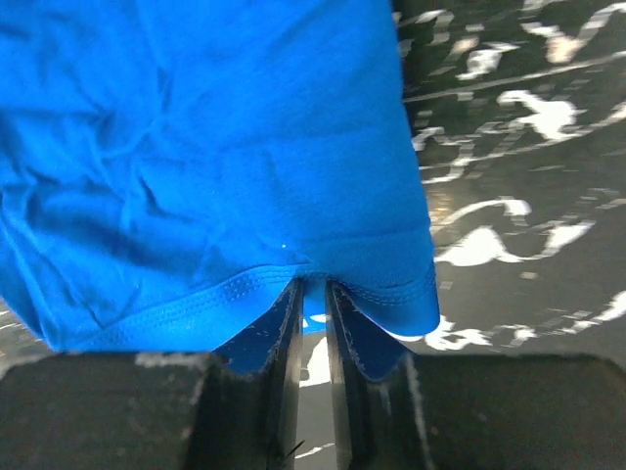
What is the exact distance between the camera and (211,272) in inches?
5.74

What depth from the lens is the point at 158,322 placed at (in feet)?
0.514

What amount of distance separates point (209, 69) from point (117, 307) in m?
0.106

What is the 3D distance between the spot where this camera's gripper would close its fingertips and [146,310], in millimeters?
70

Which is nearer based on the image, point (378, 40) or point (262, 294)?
point (378, 40)

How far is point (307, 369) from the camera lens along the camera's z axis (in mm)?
181

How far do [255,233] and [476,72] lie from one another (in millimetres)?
85

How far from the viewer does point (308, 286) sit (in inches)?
5.46

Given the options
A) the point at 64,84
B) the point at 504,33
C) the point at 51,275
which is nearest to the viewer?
the point at 504,33

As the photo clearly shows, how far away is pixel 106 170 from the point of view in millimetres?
135

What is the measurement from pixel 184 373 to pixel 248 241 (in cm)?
9.9

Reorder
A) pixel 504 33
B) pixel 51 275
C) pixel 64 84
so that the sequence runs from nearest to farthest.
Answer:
pixel 504 33 → pixel 64 84 → pixel 51 275

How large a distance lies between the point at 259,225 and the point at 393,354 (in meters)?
0.071

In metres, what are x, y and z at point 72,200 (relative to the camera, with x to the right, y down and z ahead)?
(-0.092, -0.015, 0.143)

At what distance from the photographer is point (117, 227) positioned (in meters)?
0.144

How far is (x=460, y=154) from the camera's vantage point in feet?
0.398

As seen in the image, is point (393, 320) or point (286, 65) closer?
point (286, 65)

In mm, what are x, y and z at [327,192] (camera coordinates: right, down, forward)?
(3, -15, 123)

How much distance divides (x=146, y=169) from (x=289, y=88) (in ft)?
0.190

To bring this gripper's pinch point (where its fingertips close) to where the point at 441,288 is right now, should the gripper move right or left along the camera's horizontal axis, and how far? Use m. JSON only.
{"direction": "right", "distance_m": 0.050}

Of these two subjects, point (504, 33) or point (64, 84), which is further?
point (64, 84)

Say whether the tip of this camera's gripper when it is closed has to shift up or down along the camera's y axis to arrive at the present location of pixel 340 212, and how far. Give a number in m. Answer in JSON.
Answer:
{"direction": "up", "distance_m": 0.028}

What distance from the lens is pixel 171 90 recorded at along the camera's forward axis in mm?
120

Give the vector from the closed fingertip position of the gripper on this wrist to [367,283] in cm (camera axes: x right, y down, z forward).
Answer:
(1.9, -0.4, -1.7)

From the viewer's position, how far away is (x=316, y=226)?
128 mm

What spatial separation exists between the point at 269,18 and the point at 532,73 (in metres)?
0.076

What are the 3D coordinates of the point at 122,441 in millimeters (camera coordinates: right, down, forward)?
(-16, 16, 31)
